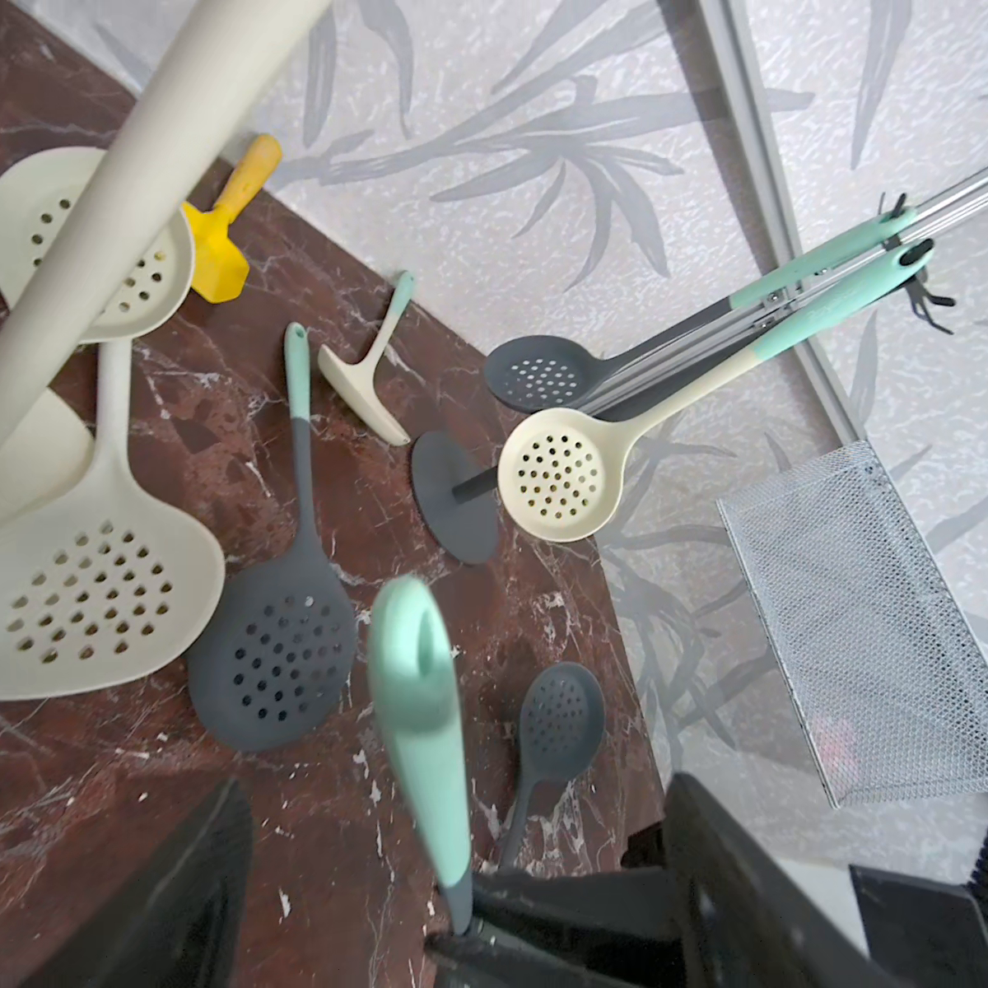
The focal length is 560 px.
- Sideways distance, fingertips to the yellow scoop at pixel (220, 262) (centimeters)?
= 18.1 left
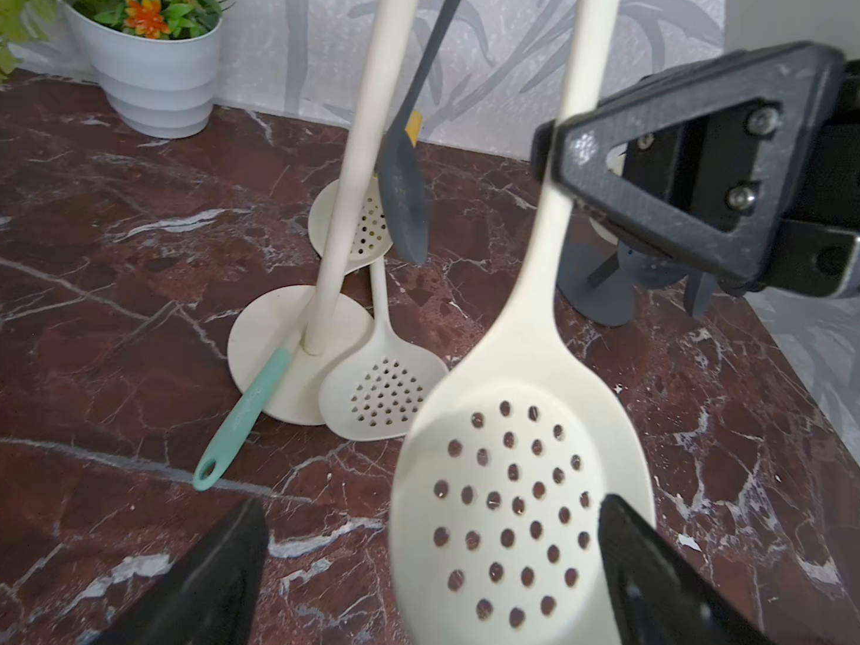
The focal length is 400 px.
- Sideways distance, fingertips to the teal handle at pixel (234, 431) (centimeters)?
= 14.5 left
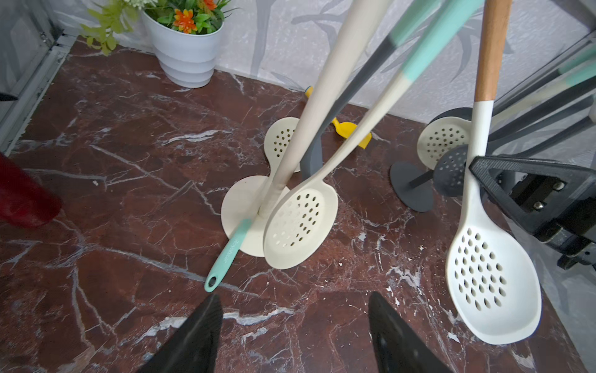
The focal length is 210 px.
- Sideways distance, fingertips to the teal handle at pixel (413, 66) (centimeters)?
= 5.5 right
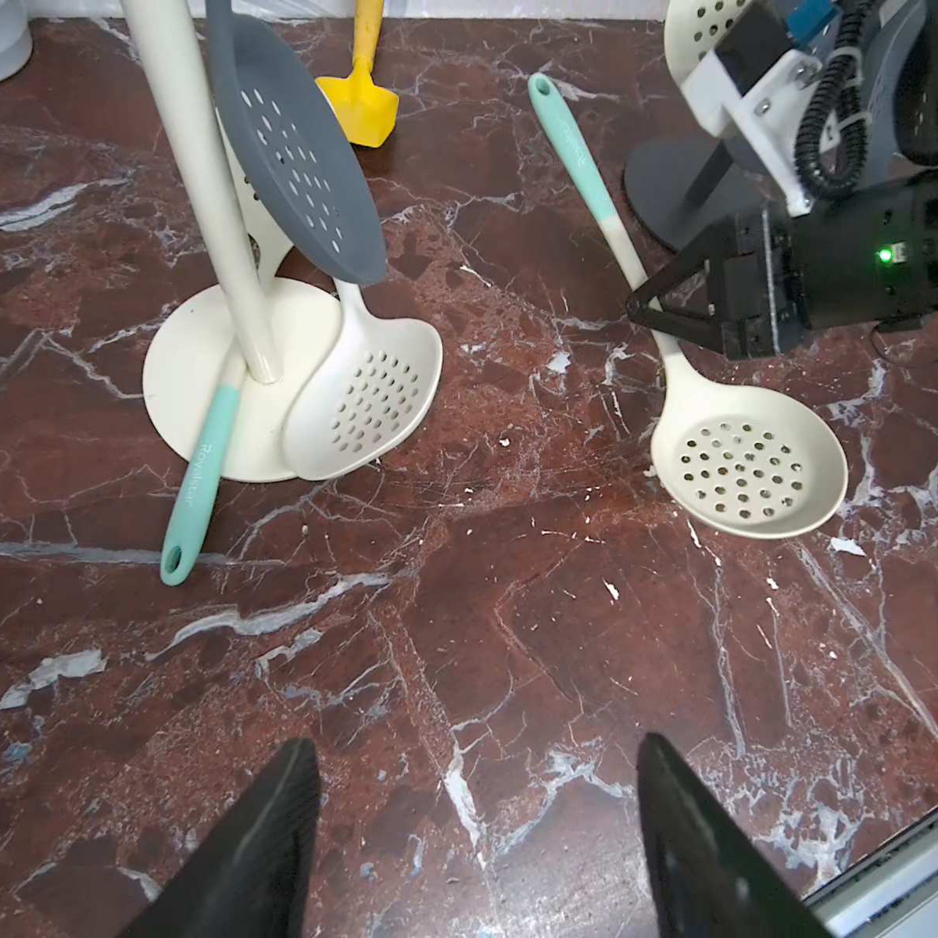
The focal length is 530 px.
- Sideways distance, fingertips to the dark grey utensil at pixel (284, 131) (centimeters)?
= 8.0 left
